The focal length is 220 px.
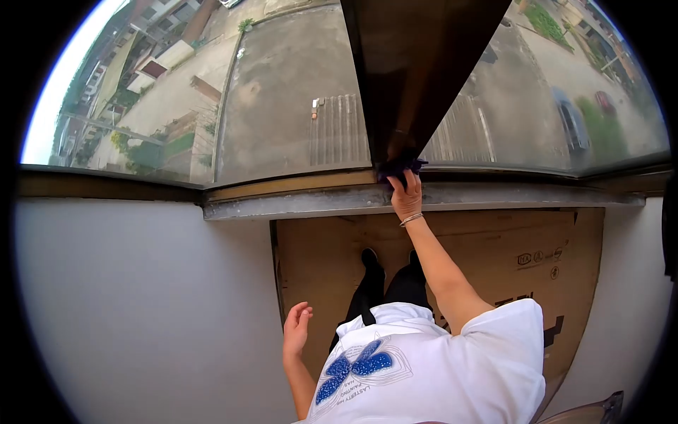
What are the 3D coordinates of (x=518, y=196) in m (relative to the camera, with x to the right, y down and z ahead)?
(0.638, -0.106, 0.627)

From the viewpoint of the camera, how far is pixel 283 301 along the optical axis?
143.7cm

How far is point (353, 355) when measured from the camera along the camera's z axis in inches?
13.99

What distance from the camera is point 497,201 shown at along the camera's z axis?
0.65 meters

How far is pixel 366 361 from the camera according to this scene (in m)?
0.29

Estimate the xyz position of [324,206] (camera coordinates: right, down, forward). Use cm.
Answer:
(-7.7, -6.1, 71.4)

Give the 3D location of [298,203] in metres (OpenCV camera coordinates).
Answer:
(-0.167, -0.073, 0.717)

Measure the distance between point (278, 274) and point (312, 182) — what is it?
958 mm

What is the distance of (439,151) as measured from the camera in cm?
423.5

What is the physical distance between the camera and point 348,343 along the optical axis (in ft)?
1.36

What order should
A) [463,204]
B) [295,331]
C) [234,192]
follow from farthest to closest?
[234,192]
[463,204]
[295,331]

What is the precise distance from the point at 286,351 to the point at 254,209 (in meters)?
0.52

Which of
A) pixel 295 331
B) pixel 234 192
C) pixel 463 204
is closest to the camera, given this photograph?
pixel 295 331

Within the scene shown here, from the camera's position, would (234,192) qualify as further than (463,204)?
Yes

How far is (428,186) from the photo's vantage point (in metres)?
0.66

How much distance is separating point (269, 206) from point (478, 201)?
0.73 m

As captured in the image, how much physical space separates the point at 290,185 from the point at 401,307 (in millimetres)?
514

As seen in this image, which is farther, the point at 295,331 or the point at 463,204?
the point at 463,204

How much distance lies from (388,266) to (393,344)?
110.0cm

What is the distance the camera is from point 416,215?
512 millimetres

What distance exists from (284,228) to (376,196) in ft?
3.00

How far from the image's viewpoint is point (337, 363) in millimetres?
345
